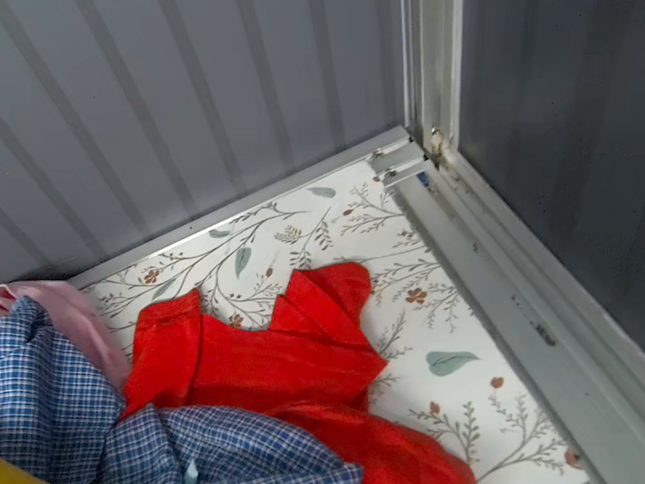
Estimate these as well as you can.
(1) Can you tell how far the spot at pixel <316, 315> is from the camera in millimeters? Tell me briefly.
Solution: 365 mm.
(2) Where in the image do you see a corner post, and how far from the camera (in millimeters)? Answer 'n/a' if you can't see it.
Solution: <432, 21>, 437 mm
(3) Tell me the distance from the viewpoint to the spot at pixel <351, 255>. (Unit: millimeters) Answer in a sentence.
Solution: That's 411 mm.
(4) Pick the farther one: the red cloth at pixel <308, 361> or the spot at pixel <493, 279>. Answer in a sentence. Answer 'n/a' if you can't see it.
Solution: It would be the spot at pixel <493, 279>.
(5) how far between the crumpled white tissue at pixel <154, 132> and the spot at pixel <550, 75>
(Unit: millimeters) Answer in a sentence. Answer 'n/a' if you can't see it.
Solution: n/a
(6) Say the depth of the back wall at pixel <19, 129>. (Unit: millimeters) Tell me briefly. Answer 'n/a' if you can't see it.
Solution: Around 367 mm.
